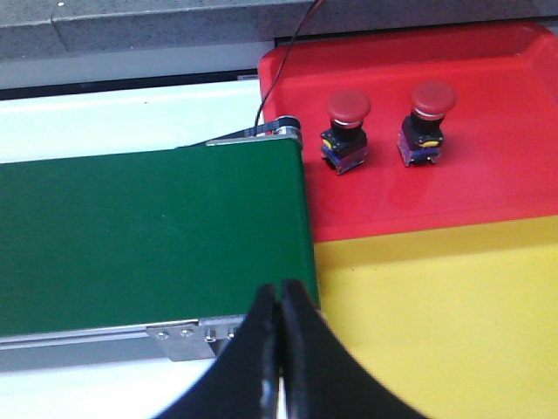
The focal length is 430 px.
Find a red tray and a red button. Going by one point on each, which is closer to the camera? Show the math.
Red tray: pixel (494, 174), depth: about 40.2 cm
Red button: pixel (347, 105), depth: about 36.0 cm
Compare the depths: 36.0 < 40.2
Closer to the camera: red button
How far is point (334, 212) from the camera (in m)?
0.388
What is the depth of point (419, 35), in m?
0.475
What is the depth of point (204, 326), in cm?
26.7
